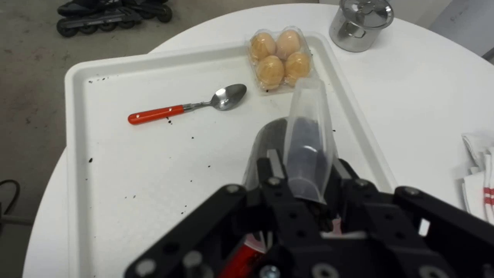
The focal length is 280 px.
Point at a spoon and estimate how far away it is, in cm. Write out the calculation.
Position in the image: (161, 113)
Endpoints: (137, 124), (246, 92)
Apparent span = sqrt((246 - 137)**2 + (124 - 92)**2) = 114 px
Real span ~ 17.9 cm
Depth = focal length * real span / apparent span = 280 * 17.9 / 114 = 44.0 cm
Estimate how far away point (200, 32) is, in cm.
54.1
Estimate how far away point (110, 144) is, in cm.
43.0
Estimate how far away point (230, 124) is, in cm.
45.7
